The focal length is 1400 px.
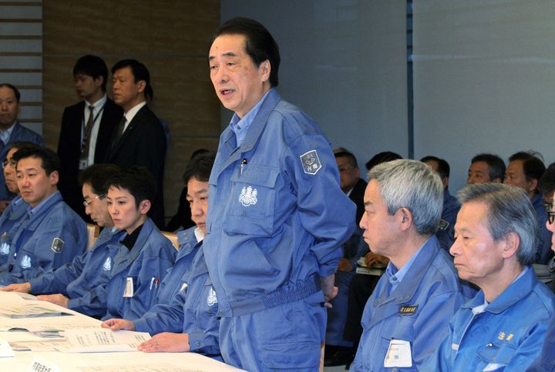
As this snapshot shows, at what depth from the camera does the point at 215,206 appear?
4028 mm

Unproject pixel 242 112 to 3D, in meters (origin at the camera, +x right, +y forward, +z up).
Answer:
(-0.10, 4.03, 0.21)

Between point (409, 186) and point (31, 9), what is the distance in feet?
28.5

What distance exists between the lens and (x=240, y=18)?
408cm

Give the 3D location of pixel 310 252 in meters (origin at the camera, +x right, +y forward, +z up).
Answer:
(0.09, 3.93, -0.19)

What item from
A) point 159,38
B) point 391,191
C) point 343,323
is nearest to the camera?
point 391,191

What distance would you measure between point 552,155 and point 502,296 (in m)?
4.76

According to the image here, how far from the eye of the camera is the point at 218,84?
12.9ft

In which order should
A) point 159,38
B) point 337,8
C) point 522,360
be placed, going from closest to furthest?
point 522,360 < point 337,8 < point 159,38

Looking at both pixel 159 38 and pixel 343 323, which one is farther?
pixel 159 38

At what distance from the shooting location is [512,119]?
8256 millimetres

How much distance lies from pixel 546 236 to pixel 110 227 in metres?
2.09

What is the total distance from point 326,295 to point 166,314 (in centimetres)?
104

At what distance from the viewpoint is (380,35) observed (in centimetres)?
984

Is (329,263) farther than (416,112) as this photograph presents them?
No

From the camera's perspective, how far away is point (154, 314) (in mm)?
4905

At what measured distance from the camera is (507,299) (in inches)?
128

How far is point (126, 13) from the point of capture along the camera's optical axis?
12.7m

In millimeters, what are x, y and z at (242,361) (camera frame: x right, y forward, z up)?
(-95, 3795, -475)

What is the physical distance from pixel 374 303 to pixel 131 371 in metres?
0.76

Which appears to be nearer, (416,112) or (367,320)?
(367,320)

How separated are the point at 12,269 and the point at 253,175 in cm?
377

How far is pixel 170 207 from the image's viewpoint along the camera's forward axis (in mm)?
12841
